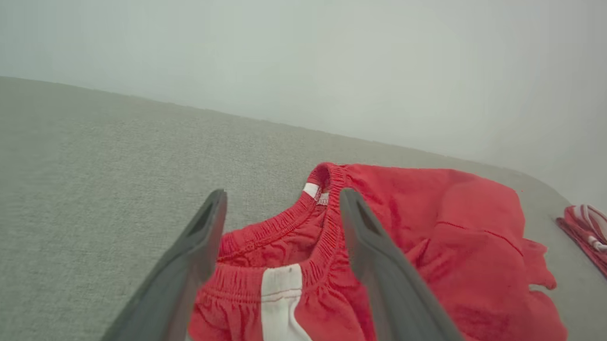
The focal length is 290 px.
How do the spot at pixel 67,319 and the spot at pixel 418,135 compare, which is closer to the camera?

the spot at pixel 67,319

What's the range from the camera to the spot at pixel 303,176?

30.4 centimeters

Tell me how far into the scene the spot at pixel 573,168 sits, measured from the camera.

84.7 centimeters

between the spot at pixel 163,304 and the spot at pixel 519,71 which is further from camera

the spot at pixel 519,71

